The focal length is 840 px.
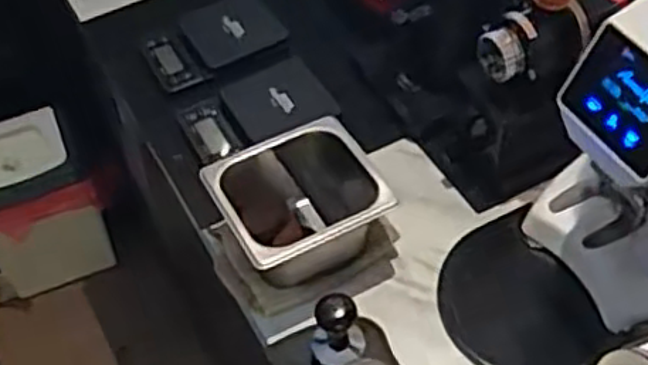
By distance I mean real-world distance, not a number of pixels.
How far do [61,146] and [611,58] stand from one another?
1.154m

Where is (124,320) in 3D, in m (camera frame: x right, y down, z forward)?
(-0.421, 0.290, 1.735)

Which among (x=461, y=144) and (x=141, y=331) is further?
(x=141, y=331)

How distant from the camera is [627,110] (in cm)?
71.4

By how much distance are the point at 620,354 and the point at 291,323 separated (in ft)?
1.335

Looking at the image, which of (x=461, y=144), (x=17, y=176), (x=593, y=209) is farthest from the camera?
(x=17, y=176)

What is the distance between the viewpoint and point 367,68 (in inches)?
45.04

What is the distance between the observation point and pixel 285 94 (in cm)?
107.9

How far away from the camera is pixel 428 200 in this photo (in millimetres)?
1022

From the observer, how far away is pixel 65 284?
1.801 meters

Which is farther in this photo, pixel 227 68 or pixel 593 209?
pixel 227 68

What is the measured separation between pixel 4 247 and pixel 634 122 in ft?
4.423

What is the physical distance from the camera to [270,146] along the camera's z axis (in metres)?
0.960

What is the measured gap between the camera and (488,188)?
3.263 ft

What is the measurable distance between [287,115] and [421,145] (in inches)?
6.94

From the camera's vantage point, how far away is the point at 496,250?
0.977 m

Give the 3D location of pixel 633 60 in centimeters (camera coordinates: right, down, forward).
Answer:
(25.8, -10.2, 71.2)

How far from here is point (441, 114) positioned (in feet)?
3.453

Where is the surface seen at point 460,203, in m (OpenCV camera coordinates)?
(0.163, 0.026, 1.013)

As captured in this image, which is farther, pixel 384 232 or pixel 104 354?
pixel 104 354

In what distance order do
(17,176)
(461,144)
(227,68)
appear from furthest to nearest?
(17,176), (227,68), (461,144)

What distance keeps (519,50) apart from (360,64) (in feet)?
0.971

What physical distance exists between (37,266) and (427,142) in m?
1.046
